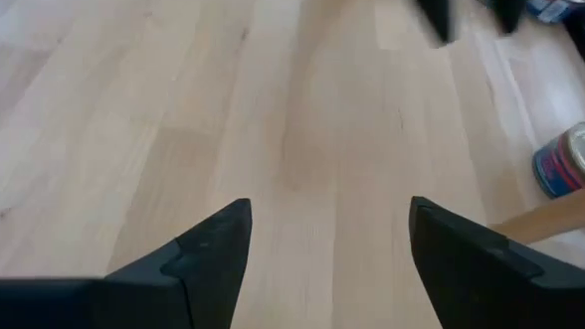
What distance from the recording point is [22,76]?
0.769 feet

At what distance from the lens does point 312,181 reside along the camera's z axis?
0.837 ft

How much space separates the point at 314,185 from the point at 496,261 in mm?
192

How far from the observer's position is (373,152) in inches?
11.24

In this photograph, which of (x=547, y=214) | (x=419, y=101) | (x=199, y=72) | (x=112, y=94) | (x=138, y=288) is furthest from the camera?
(x=419, y=101)

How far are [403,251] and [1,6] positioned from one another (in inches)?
14.71

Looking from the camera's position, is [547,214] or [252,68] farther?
[252,68]

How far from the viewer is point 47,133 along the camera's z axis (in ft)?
0.718

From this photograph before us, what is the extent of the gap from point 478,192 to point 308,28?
236 mm

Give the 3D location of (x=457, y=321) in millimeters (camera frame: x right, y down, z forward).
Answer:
(40, 38, 78)

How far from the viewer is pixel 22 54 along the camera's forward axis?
243 millimetres

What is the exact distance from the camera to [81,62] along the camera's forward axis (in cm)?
25.3

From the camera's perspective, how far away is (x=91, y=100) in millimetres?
239

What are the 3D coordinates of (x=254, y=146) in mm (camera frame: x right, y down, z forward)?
(-30, -14, 257)

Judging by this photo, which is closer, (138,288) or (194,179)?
(138,288)

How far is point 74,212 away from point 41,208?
1.8 centimetres

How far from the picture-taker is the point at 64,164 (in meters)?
0.212

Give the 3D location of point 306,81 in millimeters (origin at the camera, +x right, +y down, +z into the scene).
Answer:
(14, -80, 308)

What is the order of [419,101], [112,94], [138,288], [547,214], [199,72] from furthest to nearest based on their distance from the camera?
[419,101]
[199,72]
[112,94]
[547,214]
[138,288]

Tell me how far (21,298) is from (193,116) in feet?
0.756

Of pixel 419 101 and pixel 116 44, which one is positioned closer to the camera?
pixel 116 44

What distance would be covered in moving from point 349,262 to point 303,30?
0.244 m

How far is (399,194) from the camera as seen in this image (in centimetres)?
27.1
